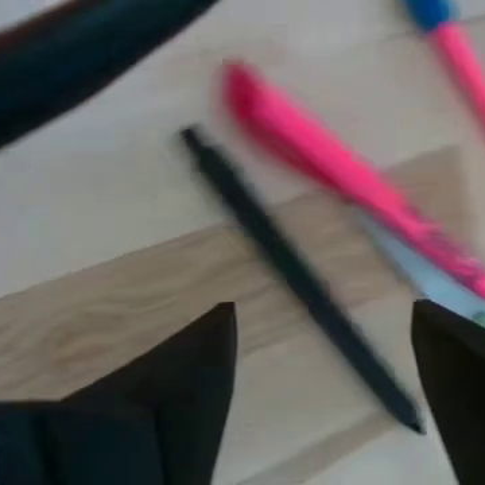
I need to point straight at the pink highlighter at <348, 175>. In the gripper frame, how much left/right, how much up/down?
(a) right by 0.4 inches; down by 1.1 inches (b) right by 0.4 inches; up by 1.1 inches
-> b
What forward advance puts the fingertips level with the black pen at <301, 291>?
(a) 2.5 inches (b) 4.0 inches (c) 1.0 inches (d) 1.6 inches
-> d
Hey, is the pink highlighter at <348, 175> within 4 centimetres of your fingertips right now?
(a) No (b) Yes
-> a
